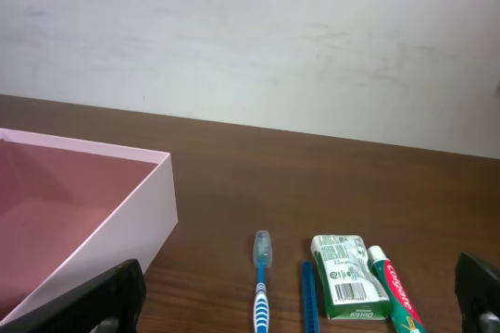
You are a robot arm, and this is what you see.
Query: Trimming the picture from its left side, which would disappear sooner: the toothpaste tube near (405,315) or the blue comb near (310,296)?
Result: the blue comb
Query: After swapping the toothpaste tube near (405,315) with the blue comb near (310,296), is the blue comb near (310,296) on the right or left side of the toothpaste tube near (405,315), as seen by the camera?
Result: right
